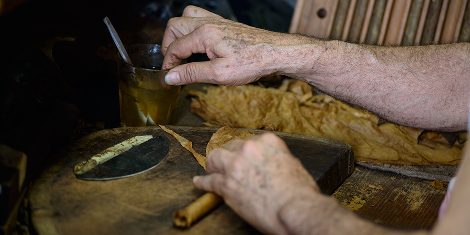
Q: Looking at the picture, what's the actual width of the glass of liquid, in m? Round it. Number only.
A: 0.08
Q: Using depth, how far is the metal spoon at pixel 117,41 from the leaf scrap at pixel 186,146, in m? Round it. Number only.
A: 0.15
